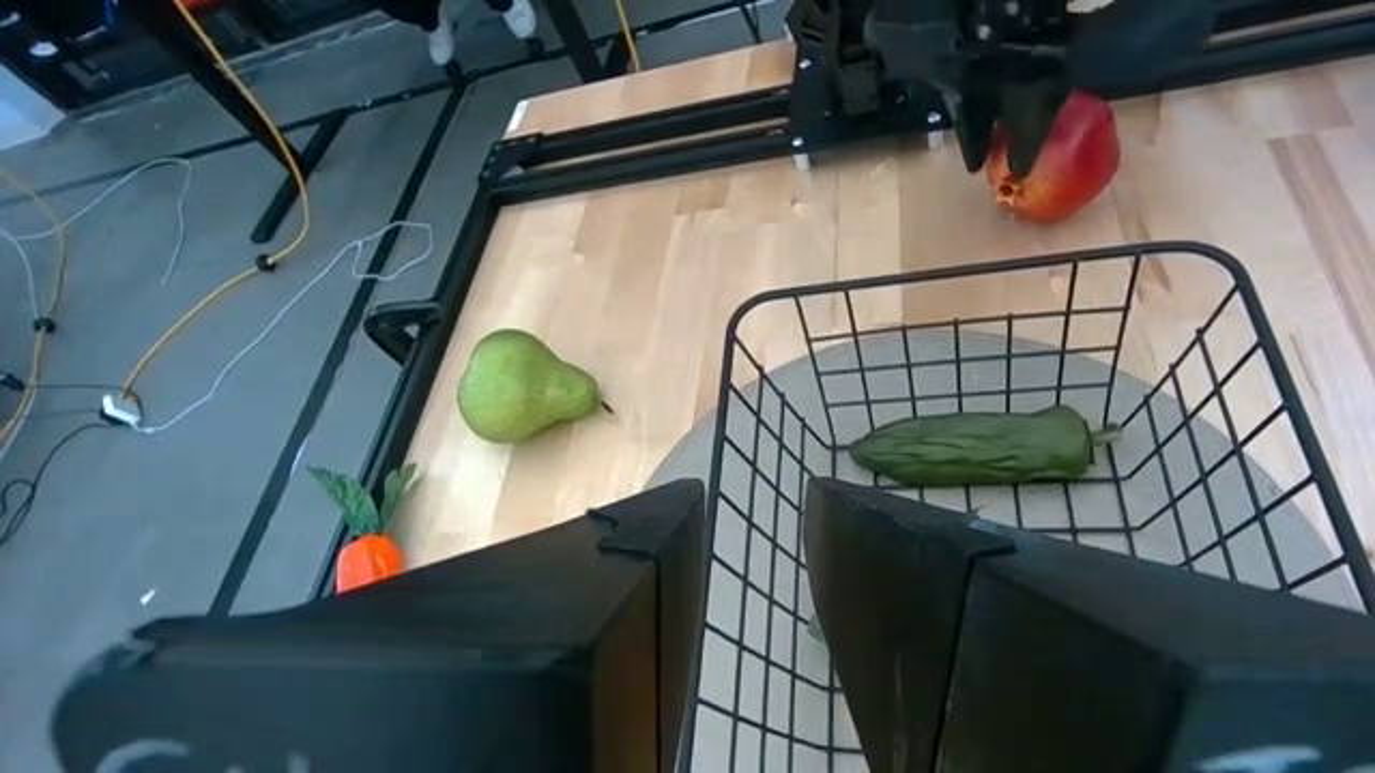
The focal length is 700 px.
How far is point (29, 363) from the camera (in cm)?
326.8
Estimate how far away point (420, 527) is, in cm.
54.4
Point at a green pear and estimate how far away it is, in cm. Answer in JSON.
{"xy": [523, 387], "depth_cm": 50.4}
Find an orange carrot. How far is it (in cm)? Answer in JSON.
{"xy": [368, 561], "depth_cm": 49.8}
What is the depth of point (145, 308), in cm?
326.0
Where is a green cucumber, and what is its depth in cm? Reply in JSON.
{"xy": [972, 447], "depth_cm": 39.3}
